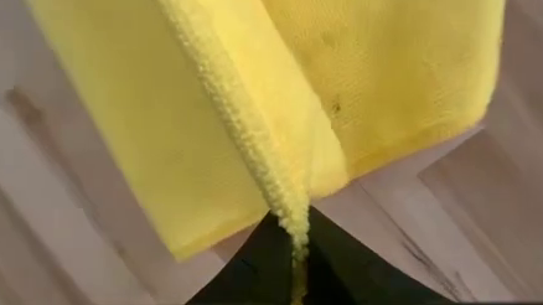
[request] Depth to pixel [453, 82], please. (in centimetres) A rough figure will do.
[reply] 15
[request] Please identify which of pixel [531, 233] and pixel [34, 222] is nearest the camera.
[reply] pixel [531, 233]
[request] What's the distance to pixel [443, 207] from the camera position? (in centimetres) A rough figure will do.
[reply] 17
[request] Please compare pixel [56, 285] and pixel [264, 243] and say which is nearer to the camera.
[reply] pixel [264, 243]
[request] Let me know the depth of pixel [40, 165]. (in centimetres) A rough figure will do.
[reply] 22
